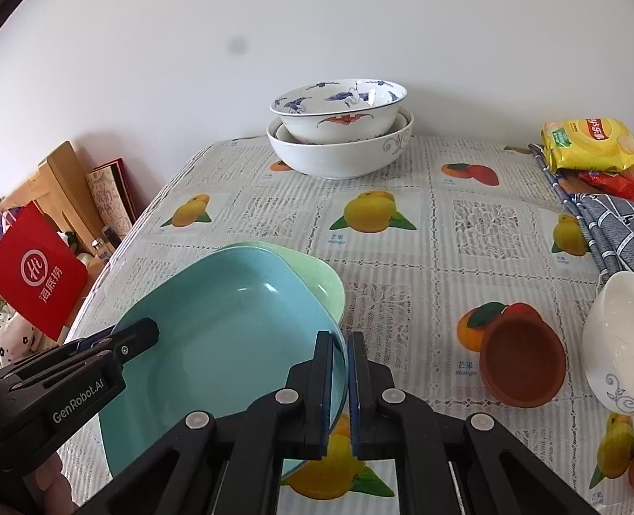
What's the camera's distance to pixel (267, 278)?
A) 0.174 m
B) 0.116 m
A
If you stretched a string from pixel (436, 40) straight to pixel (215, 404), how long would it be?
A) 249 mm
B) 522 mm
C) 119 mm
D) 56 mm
B
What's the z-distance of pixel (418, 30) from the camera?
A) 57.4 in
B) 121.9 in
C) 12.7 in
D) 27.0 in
C
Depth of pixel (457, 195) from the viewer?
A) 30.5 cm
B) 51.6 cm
A
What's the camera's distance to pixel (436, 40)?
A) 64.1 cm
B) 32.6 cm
B
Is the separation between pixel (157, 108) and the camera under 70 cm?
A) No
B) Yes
B
